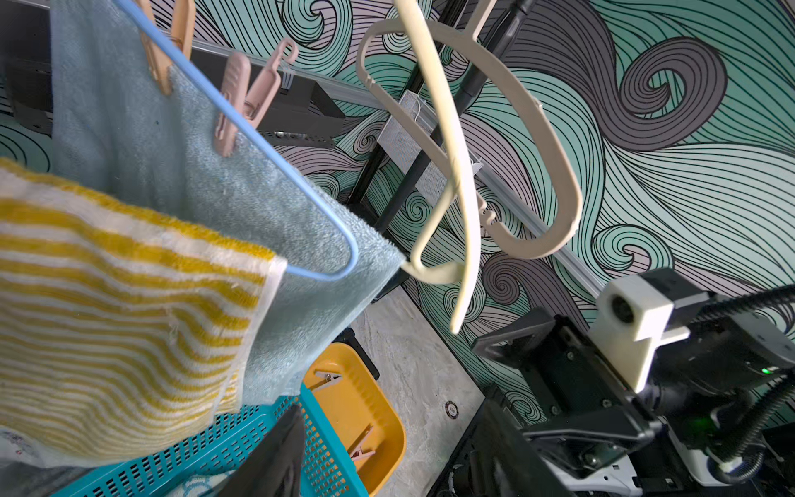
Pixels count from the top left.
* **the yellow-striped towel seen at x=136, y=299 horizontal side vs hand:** Left
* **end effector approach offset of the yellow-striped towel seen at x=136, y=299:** 0.042 metres
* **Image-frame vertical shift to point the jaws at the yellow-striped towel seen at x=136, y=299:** Up
